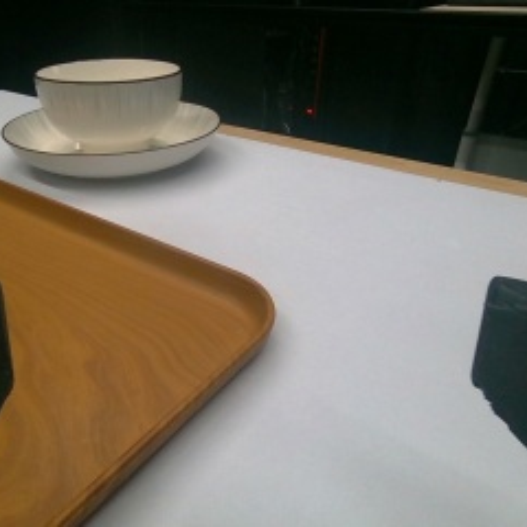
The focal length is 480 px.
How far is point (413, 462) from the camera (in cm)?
15.3
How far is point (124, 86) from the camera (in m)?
0.336
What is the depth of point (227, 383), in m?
0.176
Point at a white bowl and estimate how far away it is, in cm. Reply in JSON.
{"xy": [110, 97], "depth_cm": 33.9}
